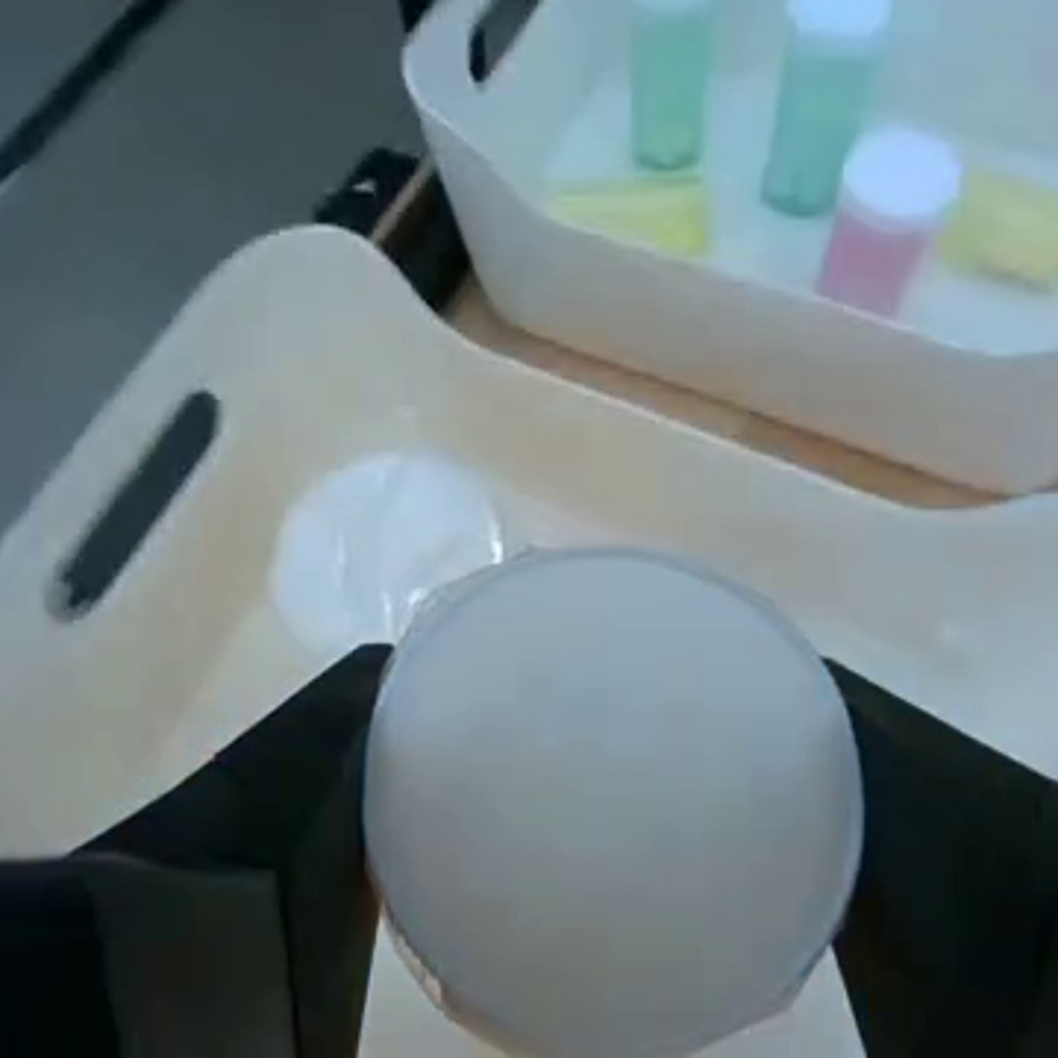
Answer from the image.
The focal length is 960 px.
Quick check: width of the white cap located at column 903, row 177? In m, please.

Around 0.025 m.

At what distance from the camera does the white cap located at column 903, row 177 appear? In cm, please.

Around 21.4 cm.

